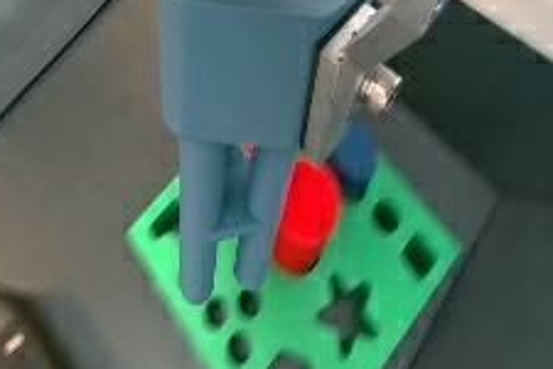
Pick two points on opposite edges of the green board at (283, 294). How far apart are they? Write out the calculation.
Actual span ≈ 24.3 cm
Edge pixels: (195, 349), (426, 208)
Span in pixels = √((426 − 195)² + (349 − 208)²) = 271 px
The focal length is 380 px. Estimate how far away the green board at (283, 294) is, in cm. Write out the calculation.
Distance from the camera = focal length × actual span / span in pixels = 380 × 24.3 / 271 = 34.1 cm
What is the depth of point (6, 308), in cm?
35.8
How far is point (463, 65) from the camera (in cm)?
37.3
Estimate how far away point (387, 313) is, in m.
0.348
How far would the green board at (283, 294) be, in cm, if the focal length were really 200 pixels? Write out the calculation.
Distance from the camera = focal length × actual span / span in pixels = 200 × 24.3 / 271 = 17.9 cm
